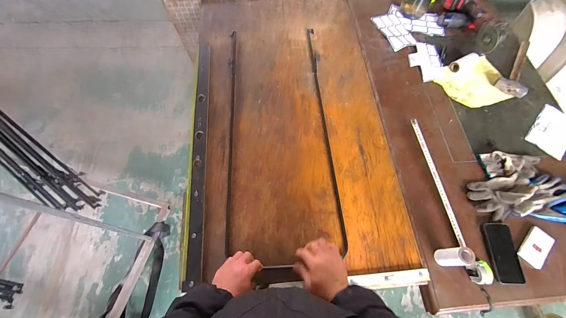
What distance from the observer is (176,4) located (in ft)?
3.727

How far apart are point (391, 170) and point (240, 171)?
18.75 inches

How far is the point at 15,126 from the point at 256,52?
76.3 cm

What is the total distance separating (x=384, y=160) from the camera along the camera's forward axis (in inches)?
31.85

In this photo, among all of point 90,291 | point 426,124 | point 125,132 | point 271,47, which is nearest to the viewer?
point 426,124

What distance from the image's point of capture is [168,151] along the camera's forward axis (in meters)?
1.623

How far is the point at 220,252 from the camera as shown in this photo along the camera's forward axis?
0.693 metres

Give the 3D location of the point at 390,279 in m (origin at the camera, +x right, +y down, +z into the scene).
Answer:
(0.281, 0.314, 0.658)

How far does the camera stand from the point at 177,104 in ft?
5.833

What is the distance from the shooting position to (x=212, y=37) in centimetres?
100.0

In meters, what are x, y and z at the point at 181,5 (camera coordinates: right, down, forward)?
(-0.462, -0.696, 1.145)

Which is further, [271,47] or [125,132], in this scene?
[125,132]

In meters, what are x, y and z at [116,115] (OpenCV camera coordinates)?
(-1.147, -0.299, 1.739)

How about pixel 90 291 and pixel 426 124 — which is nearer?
pixel 426 124

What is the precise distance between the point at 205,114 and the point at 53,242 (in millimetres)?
1282

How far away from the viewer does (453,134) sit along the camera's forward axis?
0.860m

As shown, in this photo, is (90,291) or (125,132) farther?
(125,132)

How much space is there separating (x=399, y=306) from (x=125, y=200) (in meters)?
1.627

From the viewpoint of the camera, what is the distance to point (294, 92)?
91.3 centimetres

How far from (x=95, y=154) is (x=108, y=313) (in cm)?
95.3

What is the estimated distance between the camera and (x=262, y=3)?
3.592 feet

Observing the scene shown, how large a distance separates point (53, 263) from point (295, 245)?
4.775ft

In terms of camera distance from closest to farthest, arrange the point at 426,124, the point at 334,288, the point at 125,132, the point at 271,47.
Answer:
the point at 334,288, the point at 426,124, the point at 271,47, the point at 125,132
